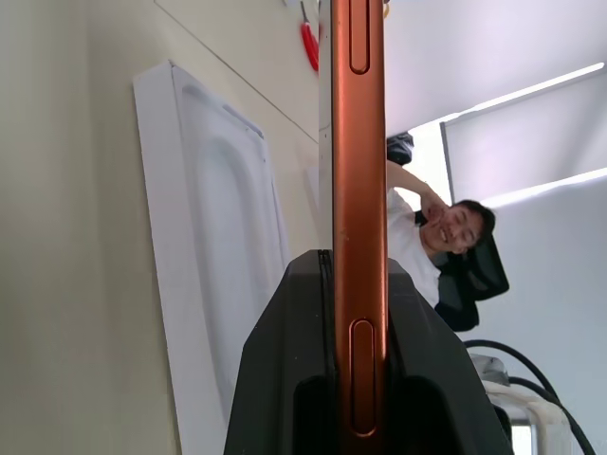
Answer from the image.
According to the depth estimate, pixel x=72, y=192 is twelve centimetres from the camera.
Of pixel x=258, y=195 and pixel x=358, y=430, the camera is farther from pixel x=258, y=195.
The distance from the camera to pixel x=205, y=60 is twenty-four centimetres.
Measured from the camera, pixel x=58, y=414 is ten centimetres away.
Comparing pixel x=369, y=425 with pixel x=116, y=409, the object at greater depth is pixel x=116, y=409.
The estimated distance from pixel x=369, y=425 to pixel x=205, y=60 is twenty-four centimetres.
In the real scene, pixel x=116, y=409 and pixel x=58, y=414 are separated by two centimetres, point to point.
